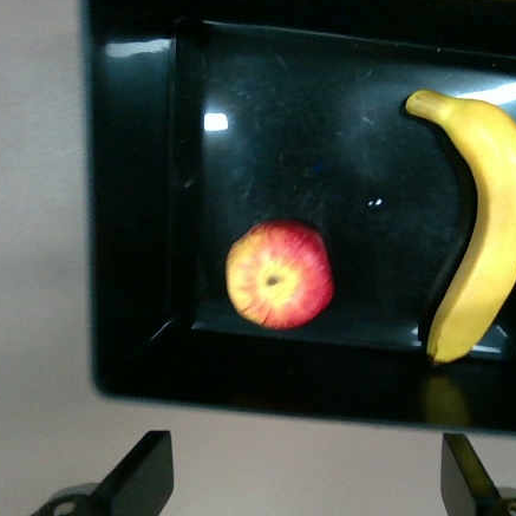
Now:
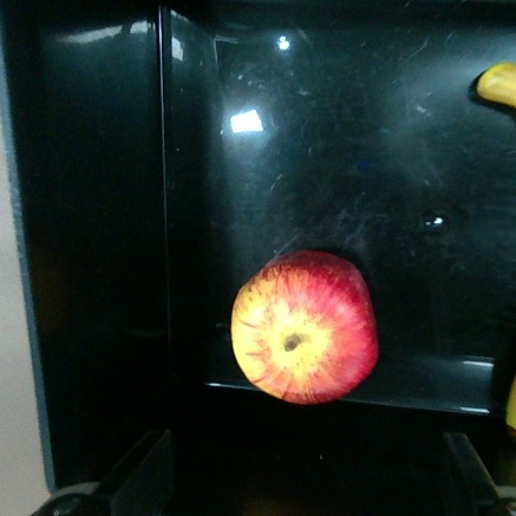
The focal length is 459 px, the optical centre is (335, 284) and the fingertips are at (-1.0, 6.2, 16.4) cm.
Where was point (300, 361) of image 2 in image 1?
[278, 294]
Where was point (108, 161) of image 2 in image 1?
[138, 146]
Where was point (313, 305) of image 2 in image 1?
[288, 253]
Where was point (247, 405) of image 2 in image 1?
[232, 341]
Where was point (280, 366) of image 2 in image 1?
[263, 297]
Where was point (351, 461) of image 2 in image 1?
[312, 375]
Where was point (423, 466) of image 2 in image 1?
[365, 379]
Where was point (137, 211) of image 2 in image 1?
[154, 186]
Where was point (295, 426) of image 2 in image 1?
[269, 355]
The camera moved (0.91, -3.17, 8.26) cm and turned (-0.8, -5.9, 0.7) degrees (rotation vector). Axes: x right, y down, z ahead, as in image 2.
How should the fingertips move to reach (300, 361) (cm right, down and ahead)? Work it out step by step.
In image 1: (278, 294)
Lens distortion: small
With the camera's turn undone = (278, 294) rotated by (0.8, 5.9, -0.7) degrees = (326, 288)
Shift in y = 288 - 361 = -73 px
Pixels from centre = 288 - 284 = 4 px
Depth = (focal length * move down - pixels from centre * move ahead) / shift = (459 * (-3.17) - 4 * 8.26) / (-73) = (-1455.03 - 33.04) / (-73) = -1488.07 / (-73) = 20.4 cm
Right of the camera = (x - centre x) * depth / focal length = (300 - 335) * 20.4 / 459 = -1.6 cm
Down from the camera = (y - centre y) * depth / focal length = (361 - 284) * 20.4 / 459 = 3.4 cm
From the fingertips = (right, down, depth) - fingertips = (-1.6, 3.4, 20.4) - (-1.0, 6.2, 16.4) = (-0.6, -2.8, 4.0) cm
Would the fingertips close on that exact spot? no
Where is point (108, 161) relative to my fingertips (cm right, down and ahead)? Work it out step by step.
In image 1: (138, 146)
Lens distortion: small
With the camera's turn undone = (138, 146) rotated by (0.8, 5.9, -0.7) degrees = (189, 146)
Shift in x = 189 - 108 = 81 px
Pixels from centre = 189 - 335 = -146 px
Depth = (focal length * move right - pixels from centre * move ahead) / shift = (459 * 0.91 - (-146) * 8.26) / 81 = (417.69 - (-1205.96)) / 81 = 1623.65 / 81 = 20.0 cm
Right of the camera: about -10.0 cm
Down from the camera: about -5.5 cm
From the fingertips = (right, down, depth) - fingertips = (-10.0, -5.5, 20.0) - (-1.0, 6.2, 16.4) = (-9.0, -11.7, 3.6) cm
Would the fingertips close on that exact spot? no
